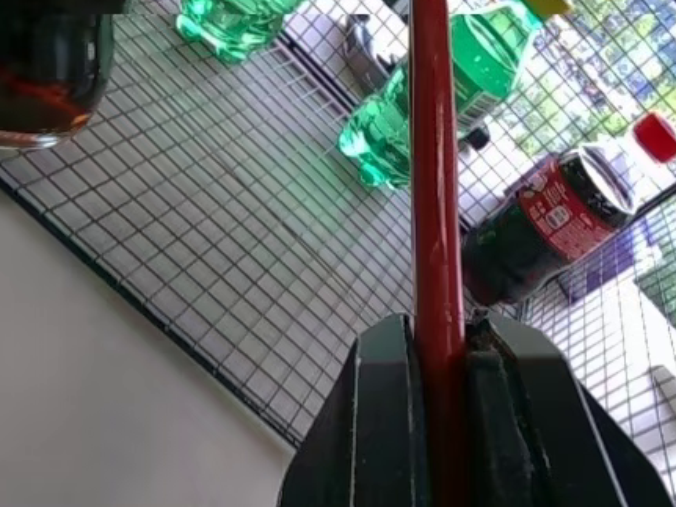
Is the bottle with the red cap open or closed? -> The bottle is closed, with its cap on.
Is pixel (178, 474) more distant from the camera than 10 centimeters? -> yes
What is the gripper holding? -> a long, dark red rod
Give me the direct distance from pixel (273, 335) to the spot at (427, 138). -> 19.2 centimeters
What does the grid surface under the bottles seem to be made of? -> metal wire
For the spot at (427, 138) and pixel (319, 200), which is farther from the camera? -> pixel (319, 200)
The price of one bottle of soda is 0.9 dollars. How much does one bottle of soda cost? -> 0.9 dollars
